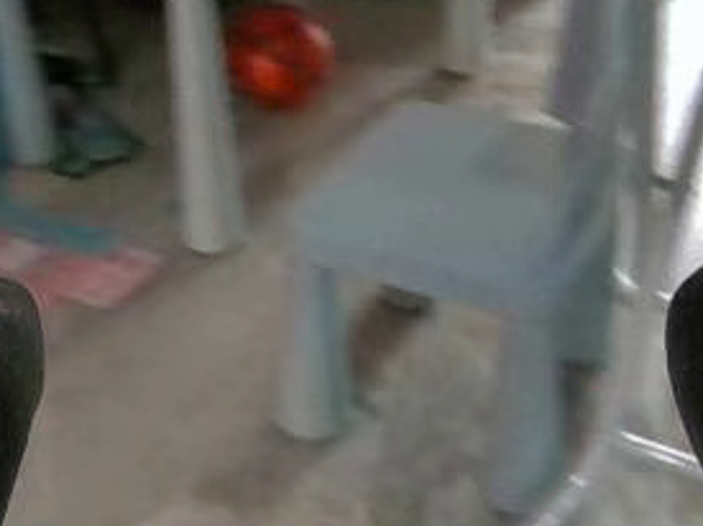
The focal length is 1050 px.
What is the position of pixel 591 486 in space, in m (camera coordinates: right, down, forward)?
(0.233, 0.218, 1.028)

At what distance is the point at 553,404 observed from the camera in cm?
102.2

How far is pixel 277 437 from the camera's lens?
120.5 centimetres

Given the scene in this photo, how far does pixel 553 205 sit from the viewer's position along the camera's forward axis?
104.6 centimetres

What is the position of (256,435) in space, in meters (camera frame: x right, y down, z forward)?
(-0.110, 0.200, 1.209)

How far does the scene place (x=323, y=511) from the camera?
111.8 centimetres

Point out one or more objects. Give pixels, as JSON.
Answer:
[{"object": "little blue stool", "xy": [463, 205]}]

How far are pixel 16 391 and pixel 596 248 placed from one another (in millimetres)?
1016

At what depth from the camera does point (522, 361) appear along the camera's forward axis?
3.218ft

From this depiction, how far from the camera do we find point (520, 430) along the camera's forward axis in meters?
1.033

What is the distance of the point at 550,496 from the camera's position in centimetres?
103.9

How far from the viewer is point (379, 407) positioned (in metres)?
1.239
